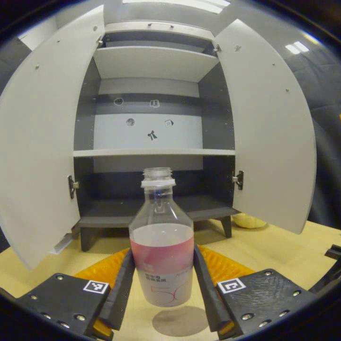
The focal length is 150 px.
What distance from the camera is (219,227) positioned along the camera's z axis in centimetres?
56.6

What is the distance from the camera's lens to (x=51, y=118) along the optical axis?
213 mm

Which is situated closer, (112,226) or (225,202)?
(112,226)

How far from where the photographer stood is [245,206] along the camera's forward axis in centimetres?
40.3

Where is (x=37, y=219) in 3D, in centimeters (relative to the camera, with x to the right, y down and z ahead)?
(-21.7, 9.1, 16.5)

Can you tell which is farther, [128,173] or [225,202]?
[128,173]

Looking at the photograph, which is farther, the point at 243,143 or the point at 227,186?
the point at 227,186

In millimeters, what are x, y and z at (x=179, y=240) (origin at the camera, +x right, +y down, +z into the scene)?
(9, 67, 116)

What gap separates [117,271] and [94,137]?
669 millimetres

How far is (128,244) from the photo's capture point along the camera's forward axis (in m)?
0.454

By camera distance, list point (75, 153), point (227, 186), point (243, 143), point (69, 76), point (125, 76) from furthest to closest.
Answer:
1. point (125, 76)
2. point (227, 186)
3. point (243, 143)
4. point (75, 153)
5. point (69, 76)

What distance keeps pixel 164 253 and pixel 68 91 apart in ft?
1.360

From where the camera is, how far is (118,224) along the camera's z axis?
0.368 m

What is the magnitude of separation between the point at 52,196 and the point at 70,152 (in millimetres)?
151

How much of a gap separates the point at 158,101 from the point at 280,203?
692 mm

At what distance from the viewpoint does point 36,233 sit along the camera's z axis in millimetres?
150

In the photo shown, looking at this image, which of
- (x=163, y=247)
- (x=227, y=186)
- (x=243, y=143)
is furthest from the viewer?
(x=227, y=186)

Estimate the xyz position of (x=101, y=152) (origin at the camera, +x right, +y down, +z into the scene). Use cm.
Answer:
(-17.1, -5.3, 34.8)

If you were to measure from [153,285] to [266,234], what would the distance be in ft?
1.755

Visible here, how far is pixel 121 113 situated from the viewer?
64.1 cm

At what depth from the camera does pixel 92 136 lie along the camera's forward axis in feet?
1.965

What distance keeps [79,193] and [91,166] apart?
0.182 m

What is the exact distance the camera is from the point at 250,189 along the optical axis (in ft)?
1.281
